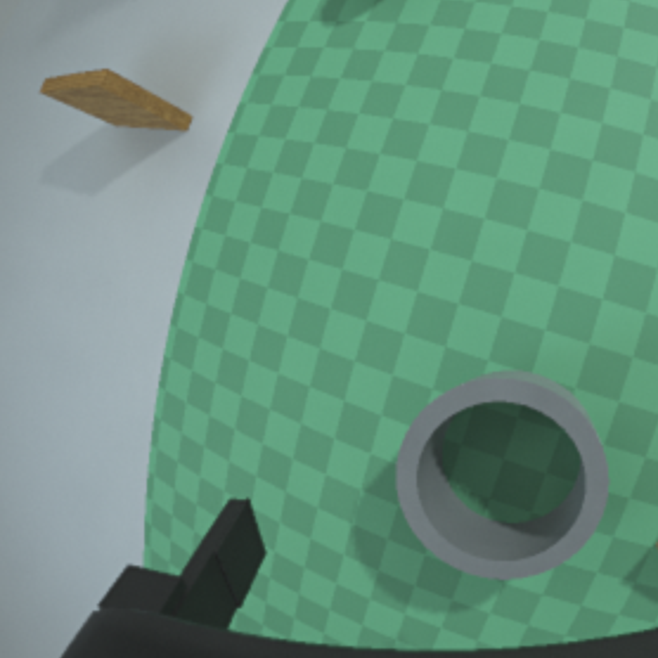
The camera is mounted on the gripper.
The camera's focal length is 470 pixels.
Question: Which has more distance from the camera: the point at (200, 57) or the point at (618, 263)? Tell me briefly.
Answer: It would be the point at (200, 57).

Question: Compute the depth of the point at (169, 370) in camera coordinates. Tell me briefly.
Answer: The depth is 0.34 m.

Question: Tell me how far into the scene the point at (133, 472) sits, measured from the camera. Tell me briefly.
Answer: 1.54 m or so.

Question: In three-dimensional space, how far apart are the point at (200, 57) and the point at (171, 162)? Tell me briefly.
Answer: Best guess: 0.40 m.

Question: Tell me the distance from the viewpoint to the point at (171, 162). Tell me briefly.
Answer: Looks like 1.48 m.

